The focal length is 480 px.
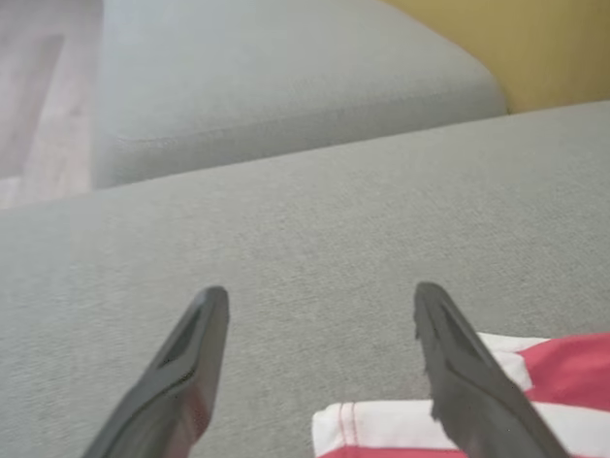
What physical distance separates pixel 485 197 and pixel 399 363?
16.5cm

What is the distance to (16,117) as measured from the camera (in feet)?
4.703

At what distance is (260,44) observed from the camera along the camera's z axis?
2.271 feet

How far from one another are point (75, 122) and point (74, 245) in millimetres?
1205

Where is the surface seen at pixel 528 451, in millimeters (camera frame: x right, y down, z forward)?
(31, 31, 62)

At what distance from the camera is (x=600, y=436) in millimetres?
154

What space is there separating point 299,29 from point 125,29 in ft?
1.062

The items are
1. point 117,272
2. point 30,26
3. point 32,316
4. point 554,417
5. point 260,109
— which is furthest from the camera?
point 30,26

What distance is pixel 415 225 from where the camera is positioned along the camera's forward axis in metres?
0.321

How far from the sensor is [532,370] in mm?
210

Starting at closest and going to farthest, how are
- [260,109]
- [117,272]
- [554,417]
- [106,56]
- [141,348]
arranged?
[554,417], [141,348], [117,272], [260,109], [106,56]

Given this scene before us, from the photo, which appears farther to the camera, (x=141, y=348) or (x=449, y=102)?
(x=449, y=102)

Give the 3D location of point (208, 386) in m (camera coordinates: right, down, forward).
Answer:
(-0.017, 0.029, 0.085)

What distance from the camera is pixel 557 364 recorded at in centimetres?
21.2

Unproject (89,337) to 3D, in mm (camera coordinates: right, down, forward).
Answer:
(-120, 61, 263)

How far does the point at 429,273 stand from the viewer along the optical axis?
28.2 cm

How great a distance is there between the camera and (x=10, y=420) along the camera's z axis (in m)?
0.225

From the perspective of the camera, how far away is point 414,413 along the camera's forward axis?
0.177 metres

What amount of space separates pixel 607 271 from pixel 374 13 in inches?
27.77

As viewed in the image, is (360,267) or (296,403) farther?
(360,267)

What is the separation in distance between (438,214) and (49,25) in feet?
8.062

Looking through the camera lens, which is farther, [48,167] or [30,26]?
[30,26]

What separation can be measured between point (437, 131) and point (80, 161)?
1020 mm
